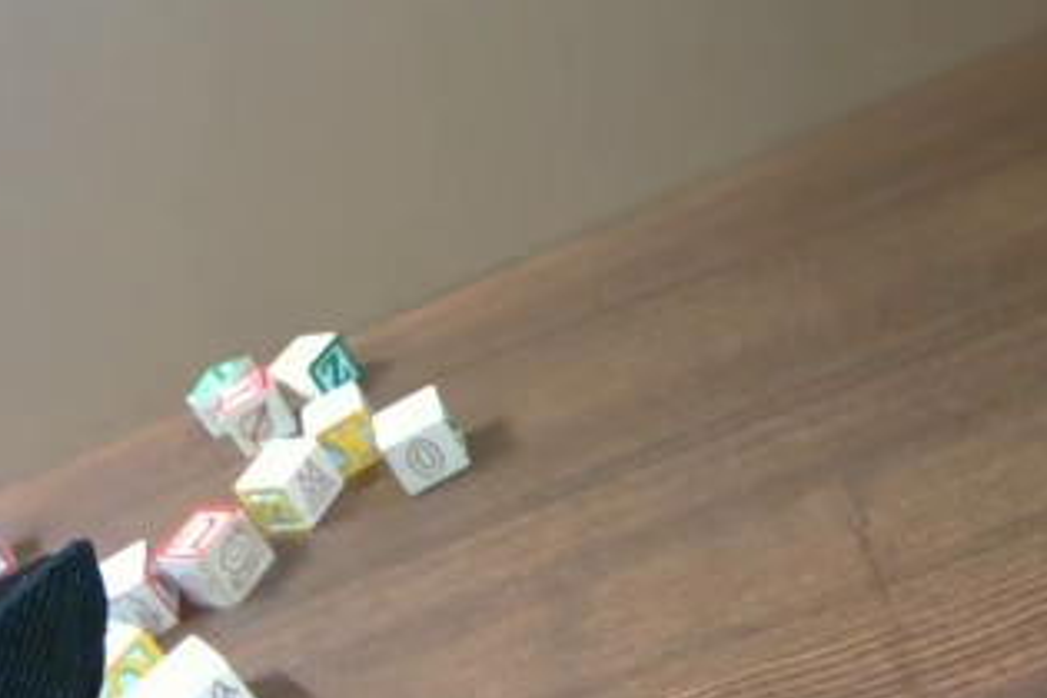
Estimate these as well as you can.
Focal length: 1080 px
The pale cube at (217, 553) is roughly 0.04 metres across.
